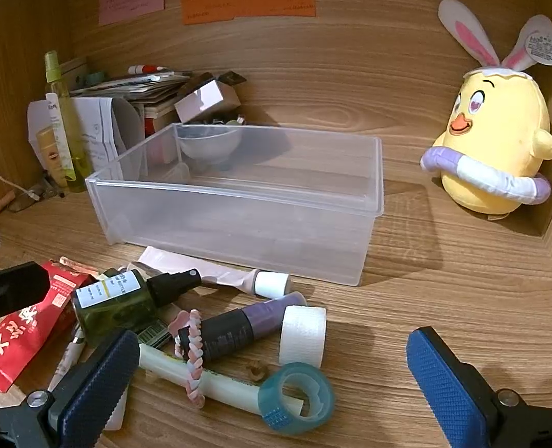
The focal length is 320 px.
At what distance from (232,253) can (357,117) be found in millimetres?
296

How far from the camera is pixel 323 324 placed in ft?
0.568

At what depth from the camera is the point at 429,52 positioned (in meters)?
0.352

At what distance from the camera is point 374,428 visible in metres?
0.148

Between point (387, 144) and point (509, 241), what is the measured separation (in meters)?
0.230

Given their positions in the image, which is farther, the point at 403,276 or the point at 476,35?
the point at 476,35

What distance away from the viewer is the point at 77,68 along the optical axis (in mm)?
441

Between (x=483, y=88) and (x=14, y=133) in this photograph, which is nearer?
(x=483, y=88)

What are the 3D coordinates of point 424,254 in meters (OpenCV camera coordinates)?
(0.140, 0.028, 0.275)

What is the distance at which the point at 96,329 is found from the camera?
0.548 ft

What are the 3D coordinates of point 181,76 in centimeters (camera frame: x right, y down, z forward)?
(-13.5, -21.6, 41.0)

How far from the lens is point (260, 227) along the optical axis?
0.237 meters

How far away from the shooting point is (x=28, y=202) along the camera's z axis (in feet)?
1.295

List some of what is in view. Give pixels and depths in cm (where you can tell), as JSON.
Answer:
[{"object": "purple-black tube", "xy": [242, 327], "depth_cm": 19.0}, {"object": "blue tape ring", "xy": [299, 396]}, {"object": "clear plastic bin", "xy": [237, 204]}, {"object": "dark green pump bottle", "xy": [124, 301], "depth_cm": 17.8}, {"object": "red packet", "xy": [26, 332], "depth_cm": 17.4}, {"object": "yellow chick plush", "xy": [494, 147], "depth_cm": 25.8}]

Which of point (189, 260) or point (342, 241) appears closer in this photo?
point (342, 241)

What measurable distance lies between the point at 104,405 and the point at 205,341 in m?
0.111

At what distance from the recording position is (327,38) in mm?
384

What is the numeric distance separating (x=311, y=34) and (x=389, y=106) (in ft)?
0.496
